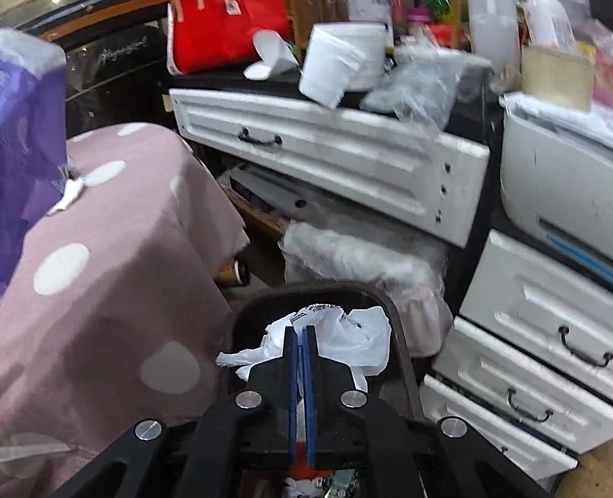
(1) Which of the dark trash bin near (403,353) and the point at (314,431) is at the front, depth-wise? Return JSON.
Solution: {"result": "point at (314,431)"}
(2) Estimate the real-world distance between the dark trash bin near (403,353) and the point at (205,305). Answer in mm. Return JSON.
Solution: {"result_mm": 226}
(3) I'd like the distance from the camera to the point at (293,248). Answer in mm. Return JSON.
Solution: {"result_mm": 668}
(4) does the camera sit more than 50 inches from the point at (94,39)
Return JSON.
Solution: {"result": false}
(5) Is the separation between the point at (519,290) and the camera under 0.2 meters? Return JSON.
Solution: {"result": false}
